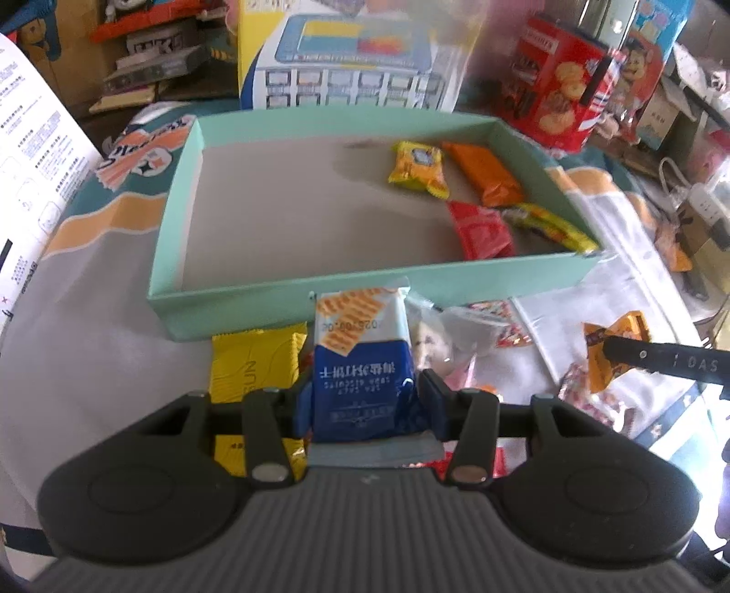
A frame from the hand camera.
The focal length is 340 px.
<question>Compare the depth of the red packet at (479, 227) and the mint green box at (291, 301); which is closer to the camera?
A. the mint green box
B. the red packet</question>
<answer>A.</answer>
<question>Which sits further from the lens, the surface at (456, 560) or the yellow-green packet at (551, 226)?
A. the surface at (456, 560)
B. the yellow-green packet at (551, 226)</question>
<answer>B.</answer>
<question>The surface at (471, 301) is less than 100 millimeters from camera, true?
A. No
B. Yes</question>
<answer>A.</answer>
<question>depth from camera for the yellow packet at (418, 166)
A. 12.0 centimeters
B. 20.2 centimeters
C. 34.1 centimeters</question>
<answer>C.</answer>
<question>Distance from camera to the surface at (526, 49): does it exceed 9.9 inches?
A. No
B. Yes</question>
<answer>B.</answer>
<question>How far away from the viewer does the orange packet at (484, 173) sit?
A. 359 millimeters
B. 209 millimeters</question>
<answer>A.</answer>
